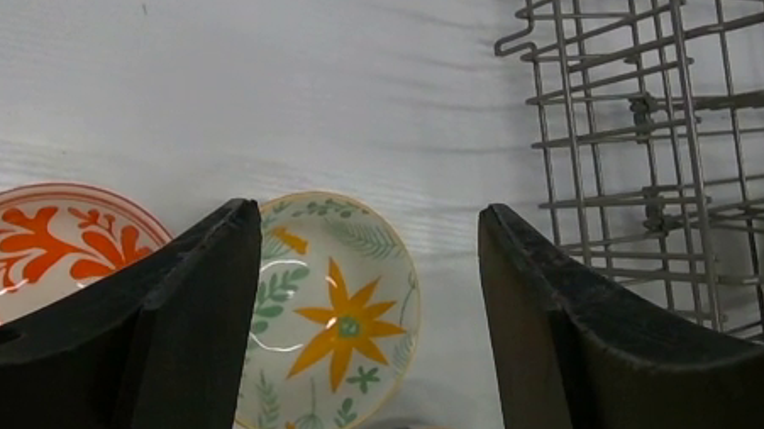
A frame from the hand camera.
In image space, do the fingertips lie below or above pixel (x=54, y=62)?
below
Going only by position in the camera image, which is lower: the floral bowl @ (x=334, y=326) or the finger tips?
the floral bowl @ (x=334, y=326)
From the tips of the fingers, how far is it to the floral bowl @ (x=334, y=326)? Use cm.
approximately 24.6cm
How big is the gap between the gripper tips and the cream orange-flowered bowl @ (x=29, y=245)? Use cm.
approximately 22.3cm
